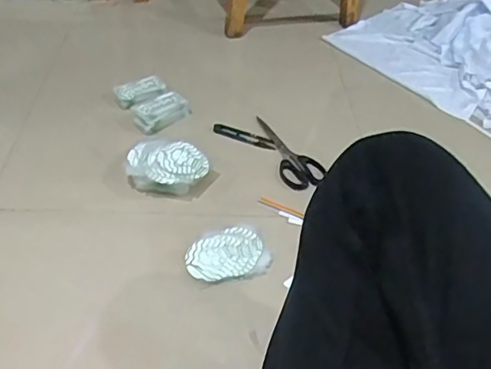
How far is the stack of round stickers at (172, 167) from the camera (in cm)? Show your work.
Opposite edges: (126, 160), (209, 170)
Real size ≈ 12.9 cm
Size in the image = √((209 - 126)² + (170 - 160)²) = 84 px
Focal length ≈ 520 px
Distance = focal length × real size / size in the image = 520 × 12.9 / 84 = 79.9 cm
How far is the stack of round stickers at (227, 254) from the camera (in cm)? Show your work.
Opposite edges: (186, 269), (269, 252)
Real size ≈ 11.6 cm
Size in the image = √((269 - 186)² + (269 - 252)²) = 85 px
Distance = focal length × real size / size in the image = 520 × 11.6 / 85 = 71.0 cm
